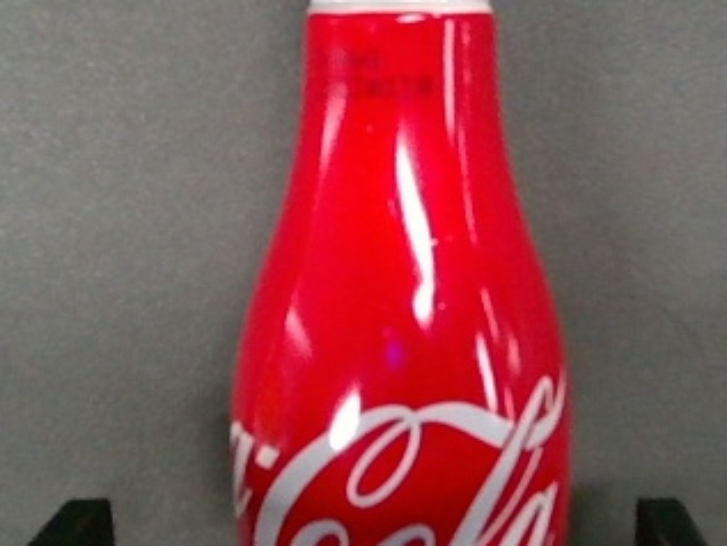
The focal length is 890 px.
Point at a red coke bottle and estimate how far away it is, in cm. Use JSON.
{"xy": [397, 400], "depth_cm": 11.5}
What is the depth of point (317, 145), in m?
0.12
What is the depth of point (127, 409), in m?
0.16
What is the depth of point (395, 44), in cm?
11.9
